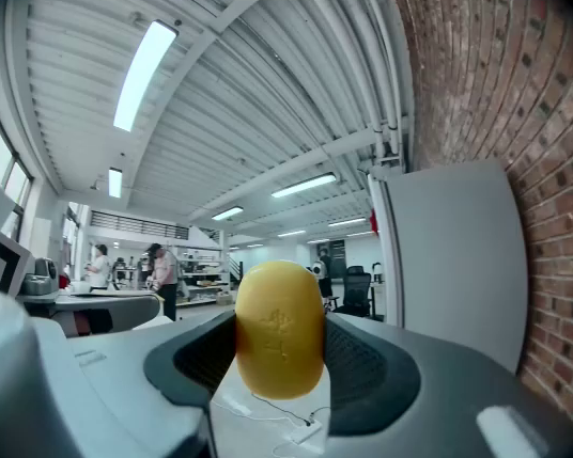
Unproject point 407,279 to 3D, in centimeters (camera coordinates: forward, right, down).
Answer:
(41.6, 37.0, 14.9)

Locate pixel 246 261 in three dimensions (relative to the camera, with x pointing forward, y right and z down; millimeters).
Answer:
(5481, -1397, 1114)

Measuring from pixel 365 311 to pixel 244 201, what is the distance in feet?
10.63

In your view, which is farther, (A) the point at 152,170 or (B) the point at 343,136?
(A) the point at 152,170

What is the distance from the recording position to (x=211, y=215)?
13.963 feet

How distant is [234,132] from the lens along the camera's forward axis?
67.97 inches

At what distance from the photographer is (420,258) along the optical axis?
0.41 meters

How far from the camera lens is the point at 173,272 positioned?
7.058ft

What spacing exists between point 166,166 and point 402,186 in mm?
2919

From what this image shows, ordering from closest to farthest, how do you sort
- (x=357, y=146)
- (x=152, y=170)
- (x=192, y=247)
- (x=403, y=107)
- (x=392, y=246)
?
(x=392, y=246), (x=403, y=107), (x=357, y=146), (x=152, y=170), (x=192, y=247)

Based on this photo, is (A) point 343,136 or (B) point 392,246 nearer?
(B) point 392,246

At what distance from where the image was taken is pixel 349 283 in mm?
2368

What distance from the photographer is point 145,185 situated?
2518mm

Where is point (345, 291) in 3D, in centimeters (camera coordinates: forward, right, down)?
(235.4, 93.3, 98.1)

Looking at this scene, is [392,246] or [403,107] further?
[403,107]

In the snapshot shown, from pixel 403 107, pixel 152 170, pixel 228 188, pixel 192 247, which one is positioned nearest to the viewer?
pixel 403 107

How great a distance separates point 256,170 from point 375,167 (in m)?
1.79

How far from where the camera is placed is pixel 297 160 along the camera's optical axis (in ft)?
7.22

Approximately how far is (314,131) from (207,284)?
4.45m

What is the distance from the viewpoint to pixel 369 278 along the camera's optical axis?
2.16m

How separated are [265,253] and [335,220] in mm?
2496

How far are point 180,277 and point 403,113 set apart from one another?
389.7 cm

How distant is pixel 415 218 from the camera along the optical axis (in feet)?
1.43
